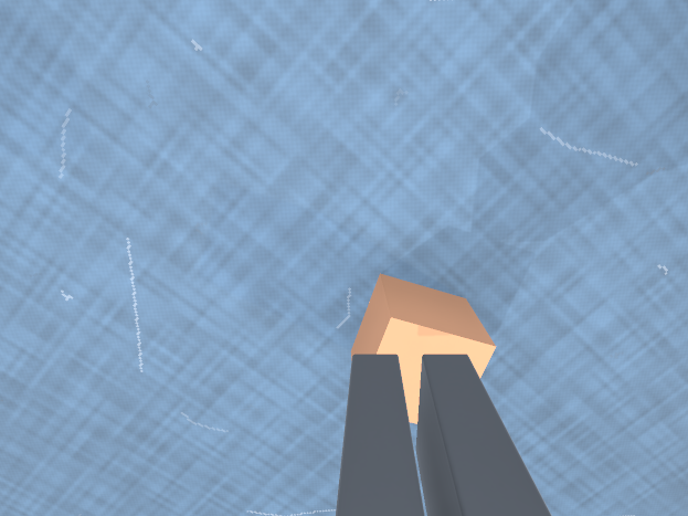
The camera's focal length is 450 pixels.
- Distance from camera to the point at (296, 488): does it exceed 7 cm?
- yes
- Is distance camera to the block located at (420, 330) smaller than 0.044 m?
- no
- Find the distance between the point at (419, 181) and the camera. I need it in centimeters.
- Approximately 11.8 cm.
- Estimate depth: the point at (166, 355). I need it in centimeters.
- It's 13.5 cm away.
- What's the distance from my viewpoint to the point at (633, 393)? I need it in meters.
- 0.143 m, roughly.
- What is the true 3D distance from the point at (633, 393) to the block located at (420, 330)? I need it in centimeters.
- About 8.9 cm, straight-line.
